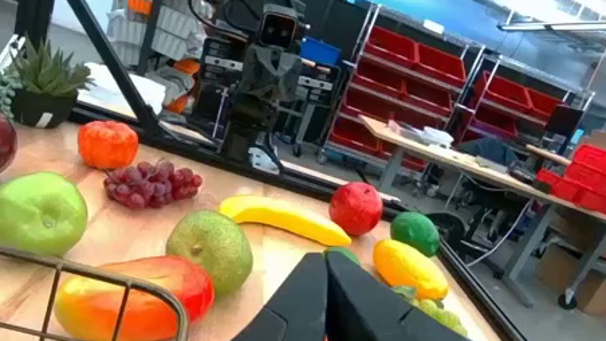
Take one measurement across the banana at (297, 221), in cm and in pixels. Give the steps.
Real size: about 17.7 cm
Opposite edges: (222, 202), (347, 234)
Apparent size = sqrt((347 - 222)^2 + (234 - 202)^2) = 129 px
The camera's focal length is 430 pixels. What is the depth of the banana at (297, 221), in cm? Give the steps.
Depth = focal length * real size / apparent size = 430 * 17.7 / 129 = 59.0 cm
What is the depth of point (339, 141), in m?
4.65
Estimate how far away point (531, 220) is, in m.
3.44
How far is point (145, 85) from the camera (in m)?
2.31
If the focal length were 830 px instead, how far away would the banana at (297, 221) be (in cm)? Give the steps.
Depth = focal length * real size / apparent size = 830 * 17.7 / 129 = 113.9 cm
